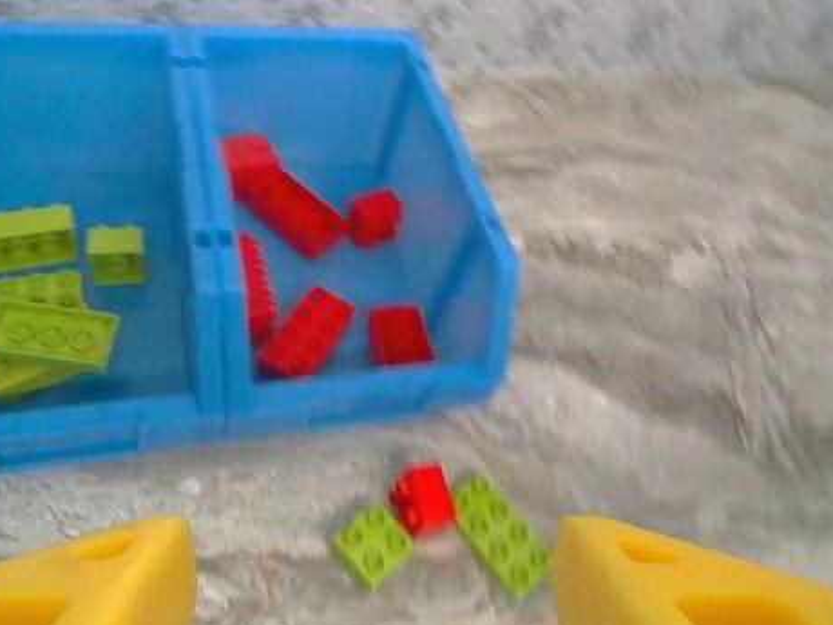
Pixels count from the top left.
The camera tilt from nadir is 38 deg.
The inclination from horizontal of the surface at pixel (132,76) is 88 deg.
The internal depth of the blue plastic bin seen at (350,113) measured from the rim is 11 centimeters.
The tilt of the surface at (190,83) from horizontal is 2 deg.
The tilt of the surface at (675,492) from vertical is 90 deg.
